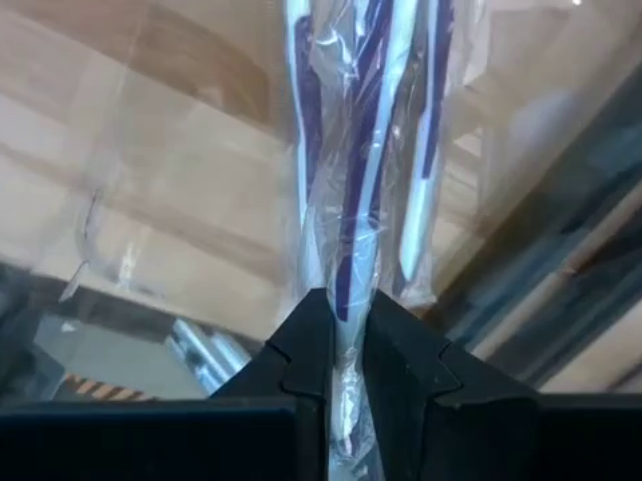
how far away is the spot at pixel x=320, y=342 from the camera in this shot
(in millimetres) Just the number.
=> 76
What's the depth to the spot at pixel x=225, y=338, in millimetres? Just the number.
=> 203
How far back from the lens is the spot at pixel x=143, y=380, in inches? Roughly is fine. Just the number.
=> 9
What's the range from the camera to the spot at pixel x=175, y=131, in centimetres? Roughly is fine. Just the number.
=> 15
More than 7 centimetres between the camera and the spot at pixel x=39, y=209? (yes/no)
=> Yes
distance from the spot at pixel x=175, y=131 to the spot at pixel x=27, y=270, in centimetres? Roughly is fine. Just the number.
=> 9
